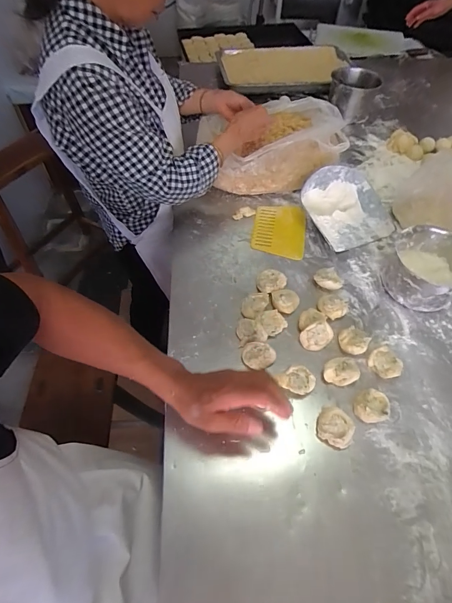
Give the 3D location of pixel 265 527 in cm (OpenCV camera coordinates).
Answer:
(5.5, 31.4, 47.3)

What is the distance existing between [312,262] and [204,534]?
0.536 metres

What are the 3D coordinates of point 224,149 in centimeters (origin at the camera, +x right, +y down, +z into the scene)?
(-0.5, -35.3, 78.9)

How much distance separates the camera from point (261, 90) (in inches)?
44.98

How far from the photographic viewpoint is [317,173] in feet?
2.631

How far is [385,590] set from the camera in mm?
419

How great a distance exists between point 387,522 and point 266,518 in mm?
162

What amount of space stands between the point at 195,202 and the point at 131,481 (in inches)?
23.38

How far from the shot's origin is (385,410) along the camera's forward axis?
529mm

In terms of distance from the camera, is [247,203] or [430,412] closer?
[430,412]

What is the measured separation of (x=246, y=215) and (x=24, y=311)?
0.549 metres

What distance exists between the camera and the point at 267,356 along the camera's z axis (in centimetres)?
57.9

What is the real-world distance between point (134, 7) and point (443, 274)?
0.800 m

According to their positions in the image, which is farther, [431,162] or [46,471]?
[431,162]

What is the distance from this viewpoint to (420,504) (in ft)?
1.549

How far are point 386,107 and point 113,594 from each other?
1.448 meters

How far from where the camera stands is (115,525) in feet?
1.555

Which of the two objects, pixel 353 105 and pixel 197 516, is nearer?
pixel 197 516

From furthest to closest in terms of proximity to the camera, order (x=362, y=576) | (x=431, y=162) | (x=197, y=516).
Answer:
(x=431, y=162), (x=197, y=516), (x=362, y=576)

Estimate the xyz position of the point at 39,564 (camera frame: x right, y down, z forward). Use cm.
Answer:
(-17.1, 24.2, 31.2)

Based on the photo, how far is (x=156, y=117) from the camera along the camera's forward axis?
2.308 ft

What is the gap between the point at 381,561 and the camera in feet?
1.426

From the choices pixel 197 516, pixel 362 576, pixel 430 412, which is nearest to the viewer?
pixel 362 576
